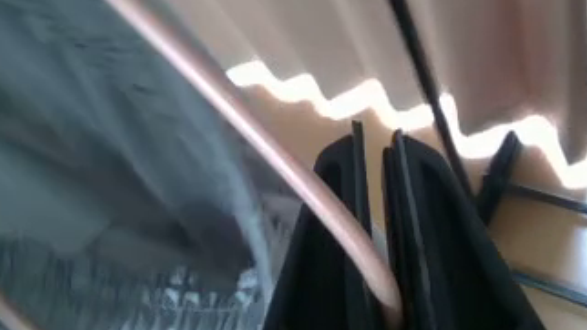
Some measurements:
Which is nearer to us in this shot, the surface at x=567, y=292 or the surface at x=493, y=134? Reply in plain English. The nearer to the camera, of the surface at x=567, y=292 and the surface at x=493, y=134, is the surface at x=567, y=292.
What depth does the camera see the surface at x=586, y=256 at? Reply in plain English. The depth of the surface at x=586, y=256 is 92.6cm.
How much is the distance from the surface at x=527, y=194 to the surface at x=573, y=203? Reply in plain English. The surface at x=527, y=194 and the surface at x=573, y=203 are 7.6cm apart.
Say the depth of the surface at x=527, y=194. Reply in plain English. The distance from the camera to the surface at x=527, y=194 is 101.2cm.
